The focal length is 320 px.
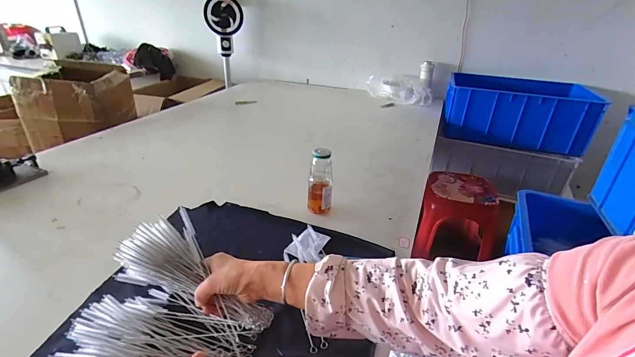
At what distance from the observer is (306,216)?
30.71 inches

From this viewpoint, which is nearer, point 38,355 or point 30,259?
point 38,355

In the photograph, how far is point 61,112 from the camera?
4.619 feet

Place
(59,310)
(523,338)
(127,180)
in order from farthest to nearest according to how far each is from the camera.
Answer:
(127,180)
(59,310)
(523,338)

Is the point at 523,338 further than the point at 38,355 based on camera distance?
No

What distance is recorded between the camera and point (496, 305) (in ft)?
0.93

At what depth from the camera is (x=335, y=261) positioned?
15.93 inches

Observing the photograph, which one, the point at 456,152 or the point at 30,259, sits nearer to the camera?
the point at 30,259

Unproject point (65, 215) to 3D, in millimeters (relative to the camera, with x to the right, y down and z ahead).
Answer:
(-589, 86, 760)

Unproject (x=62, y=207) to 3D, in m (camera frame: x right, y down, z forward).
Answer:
(-0.618, 0.071, 0.787)

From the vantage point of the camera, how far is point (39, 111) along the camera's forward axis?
4.578 ft

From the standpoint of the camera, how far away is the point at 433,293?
1.121 ft

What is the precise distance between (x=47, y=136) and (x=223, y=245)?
1299 mm

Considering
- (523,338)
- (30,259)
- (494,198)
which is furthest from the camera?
(494,198)

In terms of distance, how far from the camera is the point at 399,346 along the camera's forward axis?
376mm

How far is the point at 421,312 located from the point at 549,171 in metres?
1.30

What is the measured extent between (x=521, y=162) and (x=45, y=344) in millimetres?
1576

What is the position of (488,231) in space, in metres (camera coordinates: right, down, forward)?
(0.670, 0.208, 1.255)

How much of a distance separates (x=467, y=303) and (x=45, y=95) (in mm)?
1718

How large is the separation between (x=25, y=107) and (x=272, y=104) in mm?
1092

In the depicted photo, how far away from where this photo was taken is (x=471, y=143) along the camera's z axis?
143.1 centimetres

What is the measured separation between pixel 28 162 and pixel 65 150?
11.4 centimetres

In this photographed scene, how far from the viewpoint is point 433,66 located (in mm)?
1662
